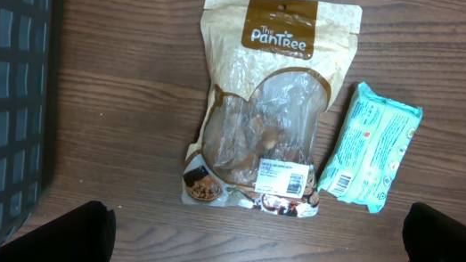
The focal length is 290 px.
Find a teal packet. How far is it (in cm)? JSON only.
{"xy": [382, 121], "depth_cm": 29.2}
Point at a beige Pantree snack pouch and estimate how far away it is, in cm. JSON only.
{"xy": [281, 43], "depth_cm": 28.0}
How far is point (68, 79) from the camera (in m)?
0.31
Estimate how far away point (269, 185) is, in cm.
29.1
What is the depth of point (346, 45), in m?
0.29
